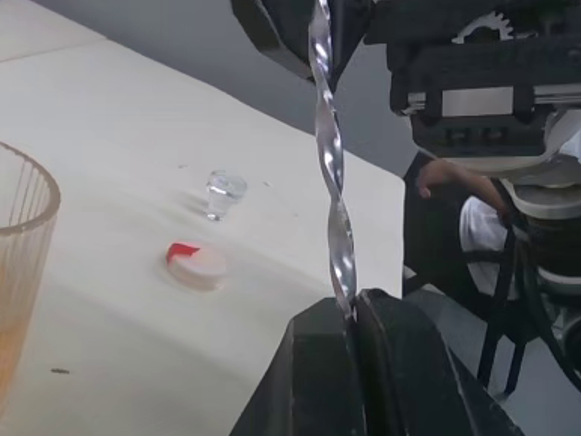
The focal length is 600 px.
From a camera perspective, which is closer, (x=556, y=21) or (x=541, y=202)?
(x=556, y=21)

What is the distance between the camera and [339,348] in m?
0.07

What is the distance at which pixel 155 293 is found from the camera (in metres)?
0.33

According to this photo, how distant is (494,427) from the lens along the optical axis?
0.06m

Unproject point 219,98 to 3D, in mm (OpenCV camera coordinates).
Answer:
(-81, -135, 683)

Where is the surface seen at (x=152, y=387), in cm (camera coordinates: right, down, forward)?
(-6.3, 7.7, 26.8)

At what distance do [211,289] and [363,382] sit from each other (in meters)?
0.29

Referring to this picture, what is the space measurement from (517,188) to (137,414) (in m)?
0.20

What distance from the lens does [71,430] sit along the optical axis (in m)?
0.23

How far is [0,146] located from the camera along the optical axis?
21.7 cm

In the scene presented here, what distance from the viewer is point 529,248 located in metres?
0.32

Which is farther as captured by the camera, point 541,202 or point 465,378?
point 541,202

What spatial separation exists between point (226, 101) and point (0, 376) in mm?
514

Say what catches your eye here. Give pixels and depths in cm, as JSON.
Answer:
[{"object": "white cap", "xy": [194, 265], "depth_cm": 35.2}]

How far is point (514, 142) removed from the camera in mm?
154

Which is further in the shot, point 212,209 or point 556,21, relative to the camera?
point 212,209

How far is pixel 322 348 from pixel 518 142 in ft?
0.34

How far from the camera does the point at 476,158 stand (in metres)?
0.17
